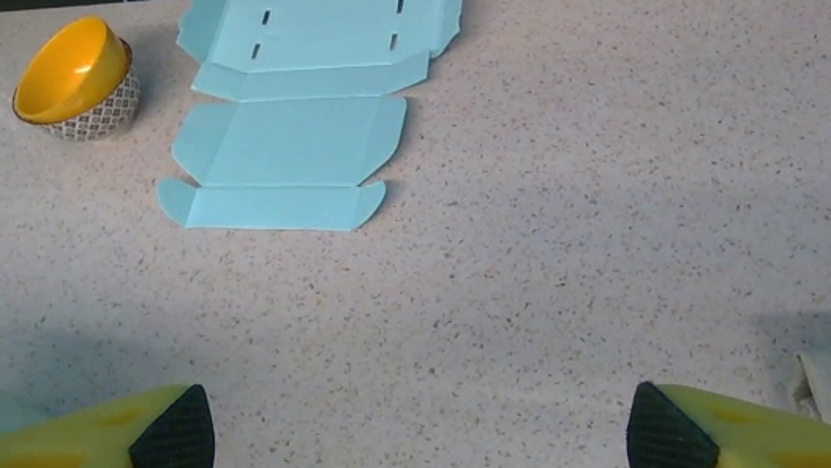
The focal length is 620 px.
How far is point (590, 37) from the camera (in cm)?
54.2
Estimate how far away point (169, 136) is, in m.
0.581
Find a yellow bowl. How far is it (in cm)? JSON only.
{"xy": [81, 67], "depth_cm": 58.8}
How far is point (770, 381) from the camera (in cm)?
34.7
